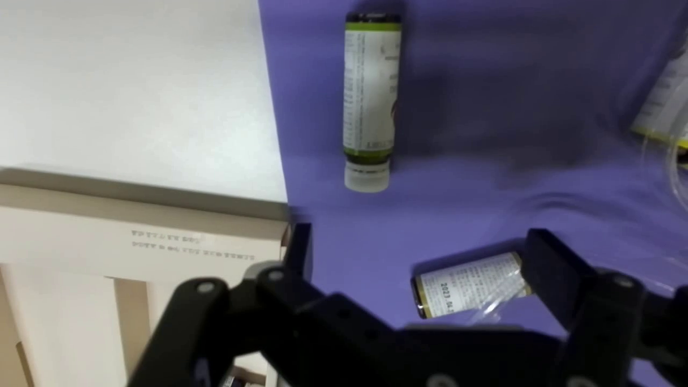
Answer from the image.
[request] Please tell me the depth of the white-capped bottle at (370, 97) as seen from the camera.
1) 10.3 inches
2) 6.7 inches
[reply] 2
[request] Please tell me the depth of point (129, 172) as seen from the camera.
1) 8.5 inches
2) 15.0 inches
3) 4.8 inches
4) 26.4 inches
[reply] 1
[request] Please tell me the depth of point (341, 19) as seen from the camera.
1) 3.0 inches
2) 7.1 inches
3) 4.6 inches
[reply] 2
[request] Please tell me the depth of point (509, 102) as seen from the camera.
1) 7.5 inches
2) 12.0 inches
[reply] 1
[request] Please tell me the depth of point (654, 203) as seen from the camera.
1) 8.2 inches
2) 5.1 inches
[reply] 1
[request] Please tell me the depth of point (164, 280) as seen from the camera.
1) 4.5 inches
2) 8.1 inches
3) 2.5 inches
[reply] 2
